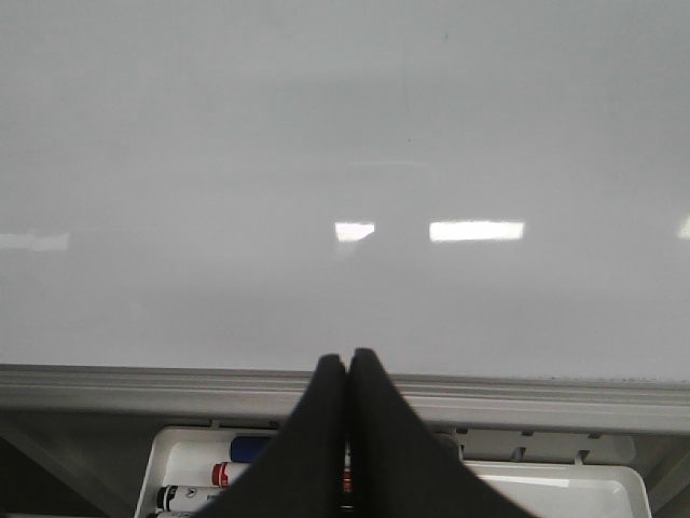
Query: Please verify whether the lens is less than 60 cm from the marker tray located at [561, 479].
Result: Yes
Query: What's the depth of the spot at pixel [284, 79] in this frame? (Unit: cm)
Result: 20.4 cm
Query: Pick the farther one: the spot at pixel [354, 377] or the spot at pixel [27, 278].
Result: The spot at pixel [27, 278]
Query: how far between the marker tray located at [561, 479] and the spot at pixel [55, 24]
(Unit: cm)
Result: 37.3 cm
